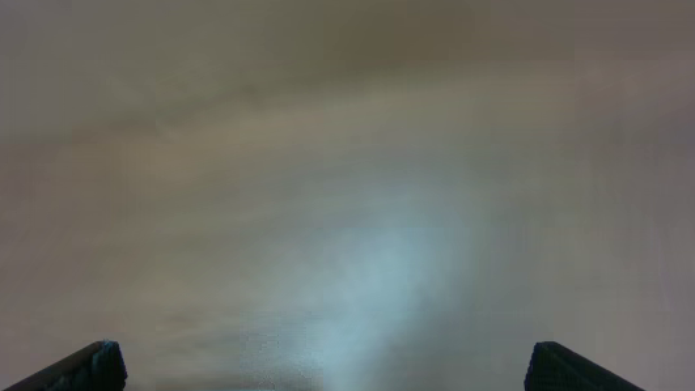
The point at [45, 297] is at a depth of 50 centimeters.
The 3D distance between the point at [572, 34] and the point at [93, 304] comes to 62 centimeters.
Straight-line distance, the point at [45, 297] to the point at [458, 179]: 53 centimeters.
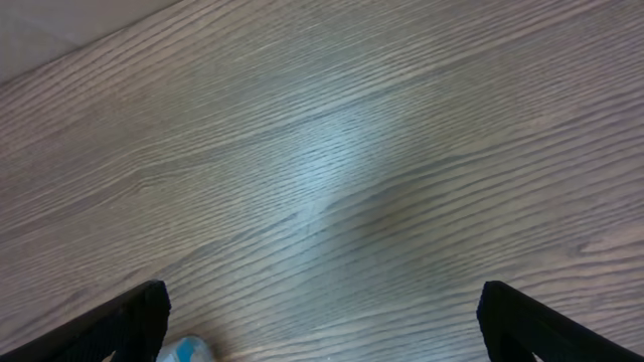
The point at [351, 252] is at a depth of 33 centimeters.
The 3D distance between the point at [607, 68] and the point at [225, 208] comes to 39 centimeters.
Straight-line distance, the point at [351, 252] to the point at [473, 251]: 12 centimeters.
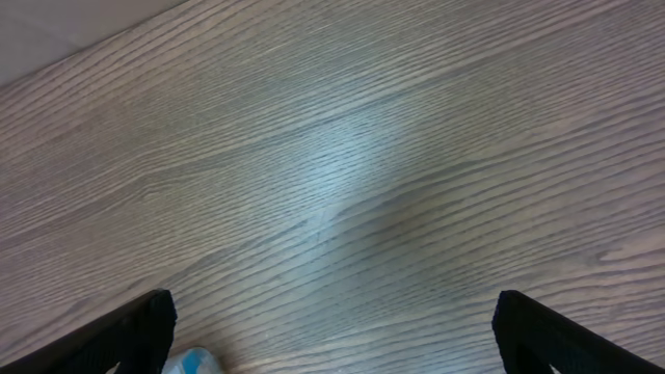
The point at [91, 349] is at a depth of 6 centimeters.
The 3D distance between the point at [572, 185] and the point at [371, 258] comes to 20 centimeters.
Straight-line distance, the point at [91, 349] to the point at [278, 21]: 33 centimeters.
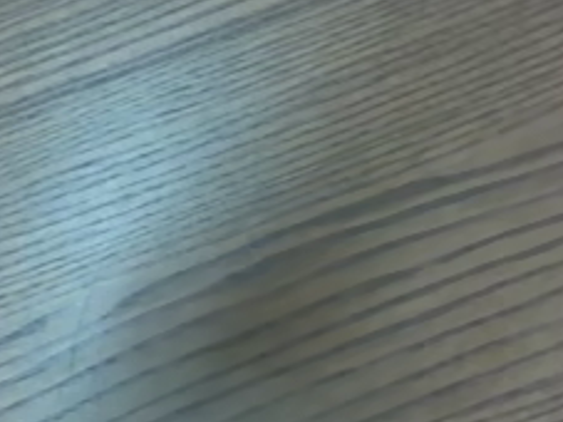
The point at [450, 246] is at a depth of 34 centimeters.
The 3D distance between the point at [132, 8] and the point at [415, 160] comes to 13 centimeters.
Straight-line distance, the point at [492, 45] to the point at [266, 383]: 16 centimeters.
